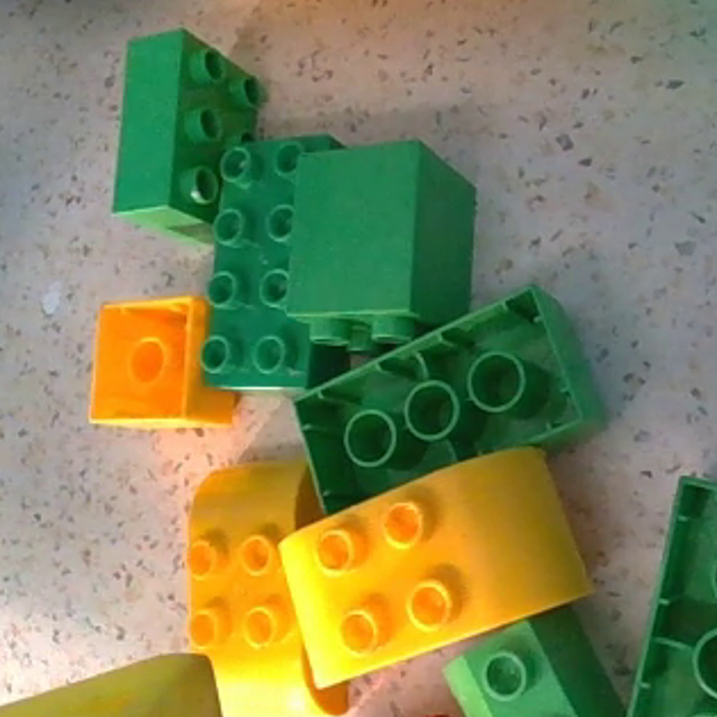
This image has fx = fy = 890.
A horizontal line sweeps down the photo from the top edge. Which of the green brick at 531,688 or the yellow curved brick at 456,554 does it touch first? the yellow curved brick
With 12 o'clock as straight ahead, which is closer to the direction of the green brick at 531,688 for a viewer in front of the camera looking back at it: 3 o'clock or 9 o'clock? 9 o'clock
